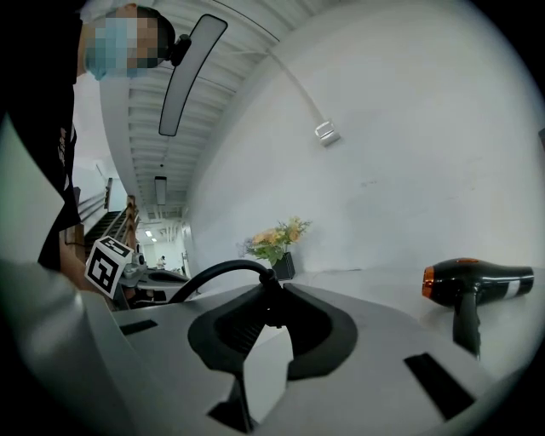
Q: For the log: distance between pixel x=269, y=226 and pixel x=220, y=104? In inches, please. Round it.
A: That's roughly 66 inches.
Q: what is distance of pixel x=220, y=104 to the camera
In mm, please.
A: It's about 1232 millimeters away.
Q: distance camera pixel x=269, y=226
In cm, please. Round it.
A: Approximately 81 centimeters.
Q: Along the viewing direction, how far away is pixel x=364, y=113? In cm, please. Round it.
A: 37 centimeters.
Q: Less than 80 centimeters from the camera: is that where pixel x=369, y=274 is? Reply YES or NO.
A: YES
